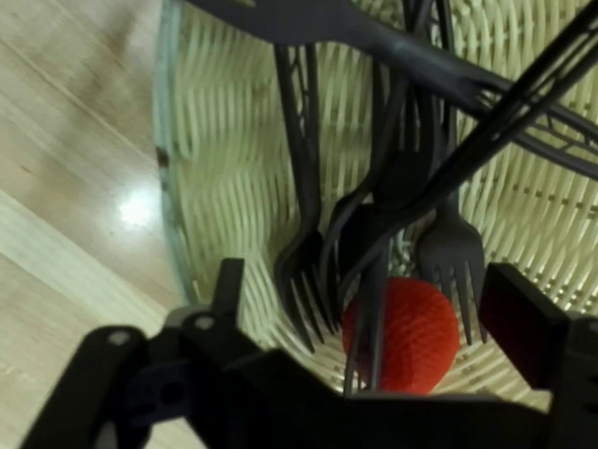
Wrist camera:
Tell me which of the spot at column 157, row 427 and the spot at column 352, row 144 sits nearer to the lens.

The spot at column 352, row 144

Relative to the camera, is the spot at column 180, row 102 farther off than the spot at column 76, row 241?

Nope

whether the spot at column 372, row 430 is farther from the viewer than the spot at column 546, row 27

Nope

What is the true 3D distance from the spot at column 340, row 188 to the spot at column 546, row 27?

88mm

